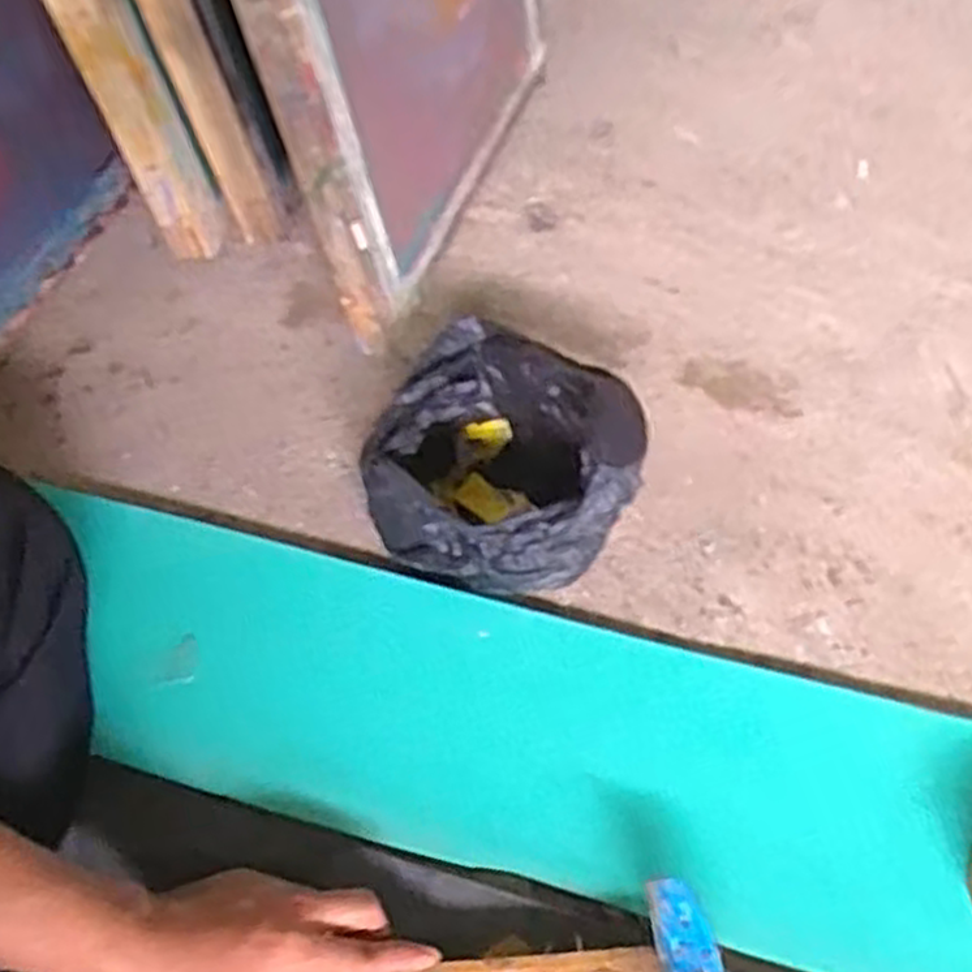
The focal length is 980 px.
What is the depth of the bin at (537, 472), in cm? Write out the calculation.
Edge pixels: (375, 420), (617, 522)
Physical size: about 17.6 cm
Size in pixels = sqrt((617 - 375)^2 + (522 - 420)^2) = 263 px
Distance from the camera = focal length * physical size / size in pixels = 980 * 17.6 / 263 = 65.6 cm
